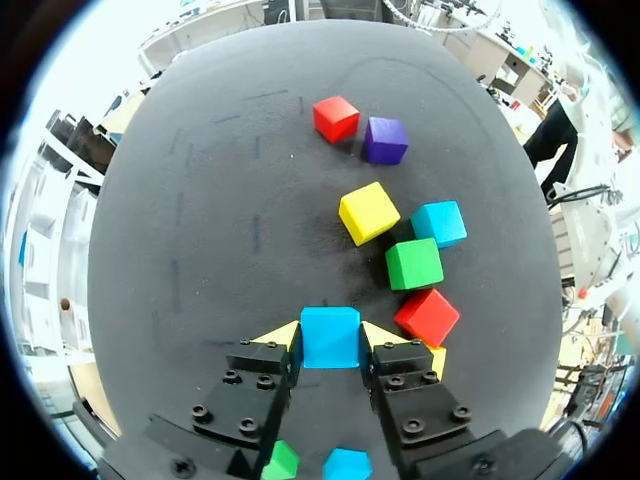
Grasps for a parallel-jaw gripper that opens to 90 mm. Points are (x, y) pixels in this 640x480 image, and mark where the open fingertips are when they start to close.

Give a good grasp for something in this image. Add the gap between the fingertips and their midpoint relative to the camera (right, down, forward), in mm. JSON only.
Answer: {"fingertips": [[332, 242], [394, 199]], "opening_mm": 62, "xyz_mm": [27, -19, 158]}

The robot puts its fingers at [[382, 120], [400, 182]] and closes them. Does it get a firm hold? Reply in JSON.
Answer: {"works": true}

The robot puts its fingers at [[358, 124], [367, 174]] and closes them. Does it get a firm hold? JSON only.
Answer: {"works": false, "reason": "blocked"}

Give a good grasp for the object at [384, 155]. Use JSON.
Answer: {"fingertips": [[354, 145], [408, 149]]}

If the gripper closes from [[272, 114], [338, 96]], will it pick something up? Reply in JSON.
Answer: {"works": false, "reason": "misses"}

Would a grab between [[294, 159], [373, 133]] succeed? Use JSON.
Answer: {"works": false, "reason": "blocked"}

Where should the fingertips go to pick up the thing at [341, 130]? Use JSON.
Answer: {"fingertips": [[297, 136], [368, 117]]}

